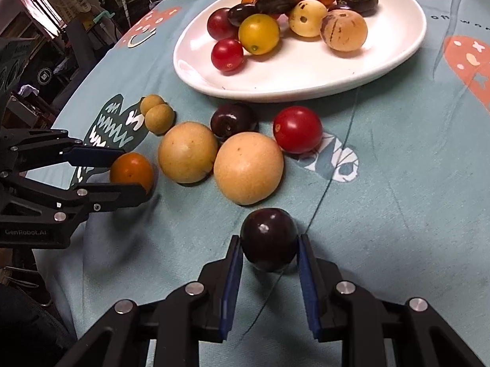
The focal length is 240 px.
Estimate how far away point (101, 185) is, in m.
0.128
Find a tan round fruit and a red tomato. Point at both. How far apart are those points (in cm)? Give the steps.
Tan round fruit: pixel (248, 164), depth ≈ 13.3 cm
Red tomato: pixel (297, 125), depth ≈ 14.1 cm
Offset in the image plane ≈ 3.6 cm
Depth offset = 14.1 − 13.3 = 0.8 cm
Straight-line distance = √(offset in the image plane² + depth offset²) = √(3.6² + 0.8²) = 3.7 cm
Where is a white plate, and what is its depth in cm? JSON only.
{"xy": [301, 70], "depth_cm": 18.6}
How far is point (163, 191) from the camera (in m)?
0.175
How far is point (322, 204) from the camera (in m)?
0.140
